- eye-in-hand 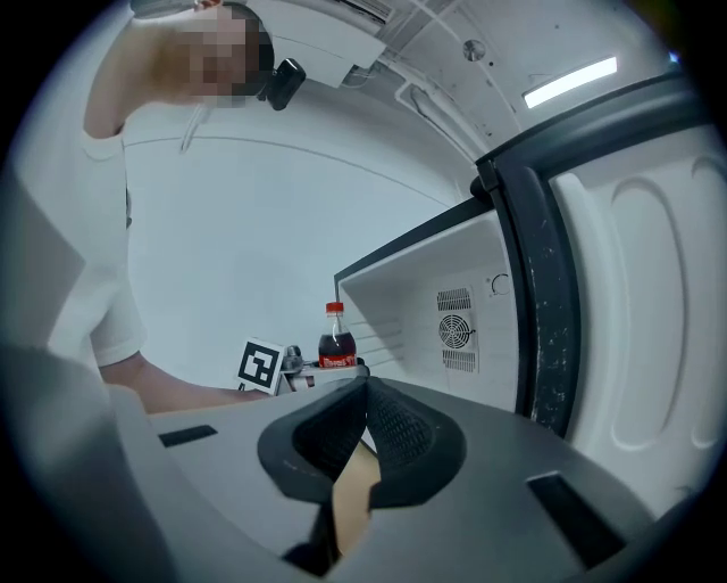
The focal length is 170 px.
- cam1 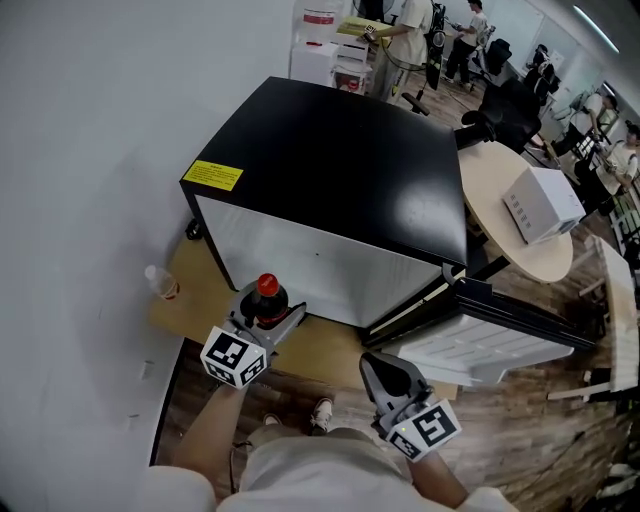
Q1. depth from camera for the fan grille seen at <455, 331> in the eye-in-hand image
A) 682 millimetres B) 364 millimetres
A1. B

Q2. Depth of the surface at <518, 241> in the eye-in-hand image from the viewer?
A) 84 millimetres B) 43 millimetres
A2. A

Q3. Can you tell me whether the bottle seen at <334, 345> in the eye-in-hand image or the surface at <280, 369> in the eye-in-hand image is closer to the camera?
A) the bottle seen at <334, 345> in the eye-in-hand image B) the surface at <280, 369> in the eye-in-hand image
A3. B

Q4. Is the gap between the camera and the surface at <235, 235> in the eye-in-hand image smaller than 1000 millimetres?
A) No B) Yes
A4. B

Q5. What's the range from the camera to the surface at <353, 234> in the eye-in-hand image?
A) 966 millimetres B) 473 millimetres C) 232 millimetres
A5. A

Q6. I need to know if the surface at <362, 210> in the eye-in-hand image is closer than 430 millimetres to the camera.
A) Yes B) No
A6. B

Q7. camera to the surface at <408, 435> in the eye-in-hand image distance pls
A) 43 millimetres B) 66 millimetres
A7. B

